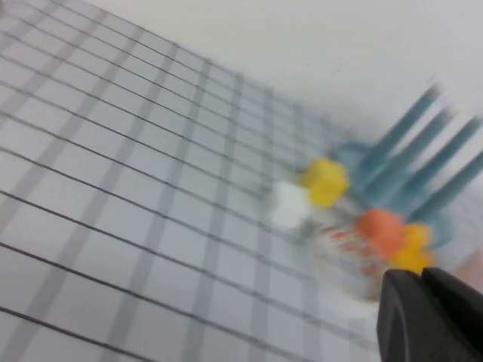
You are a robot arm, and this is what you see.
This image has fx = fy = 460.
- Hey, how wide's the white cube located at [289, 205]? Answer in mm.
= 41
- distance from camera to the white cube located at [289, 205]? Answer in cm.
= 41.9
